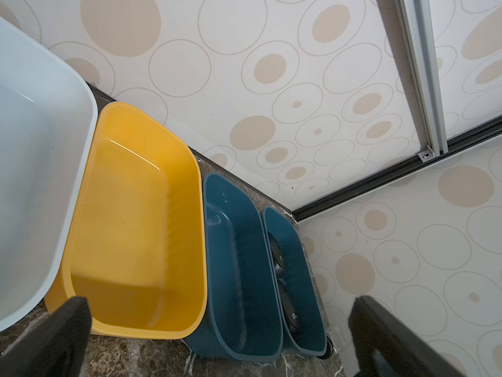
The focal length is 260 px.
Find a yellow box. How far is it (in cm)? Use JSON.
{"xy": [133, 258], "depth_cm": 31.6}
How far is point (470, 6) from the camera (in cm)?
42.0
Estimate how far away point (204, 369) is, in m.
0.331
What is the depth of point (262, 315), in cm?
41.4
